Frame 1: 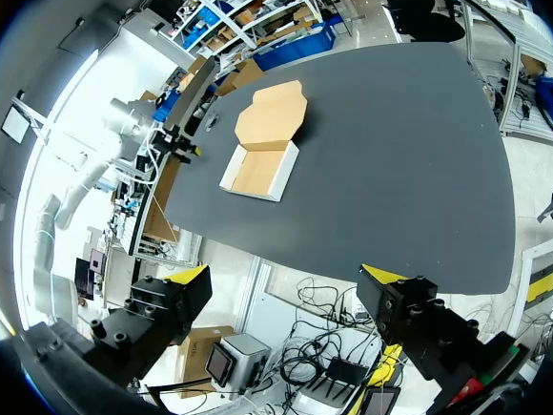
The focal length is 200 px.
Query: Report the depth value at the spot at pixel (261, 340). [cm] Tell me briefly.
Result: 106.1 cm from the camera.
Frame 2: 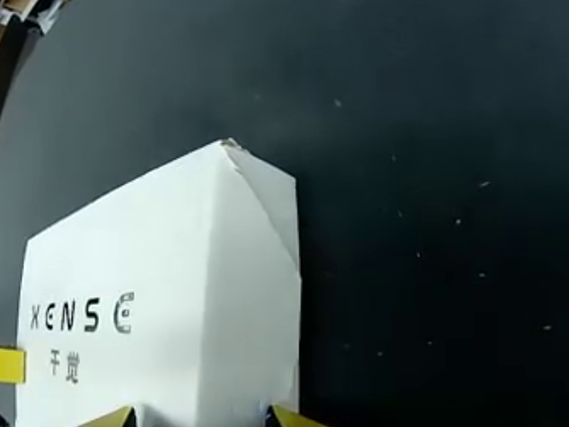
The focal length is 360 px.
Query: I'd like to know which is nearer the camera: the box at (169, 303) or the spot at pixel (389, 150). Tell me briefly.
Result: Pretty sure it's the box at (169, 303).
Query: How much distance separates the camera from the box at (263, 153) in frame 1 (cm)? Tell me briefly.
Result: Estimated at 55.3 cm.
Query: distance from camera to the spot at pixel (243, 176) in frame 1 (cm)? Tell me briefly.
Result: 57.1 cm.
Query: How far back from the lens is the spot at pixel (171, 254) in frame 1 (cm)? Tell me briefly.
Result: Its depth is about 184.7 cm.
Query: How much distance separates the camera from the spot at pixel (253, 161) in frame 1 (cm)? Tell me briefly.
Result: Around 56.9 cm.
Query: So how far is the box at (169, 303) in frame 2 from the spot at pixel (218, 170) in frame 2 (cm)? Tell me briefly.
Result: About 4.5 cm.
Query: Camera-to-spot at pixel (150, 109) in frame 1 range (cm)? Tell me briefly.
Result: Approximately 247.6 cm.
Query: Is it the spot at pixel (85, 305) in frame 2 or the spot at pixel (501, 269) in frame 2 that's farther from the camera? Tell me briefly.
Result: Farther: the spot at pixel (85, 305) in frame 2
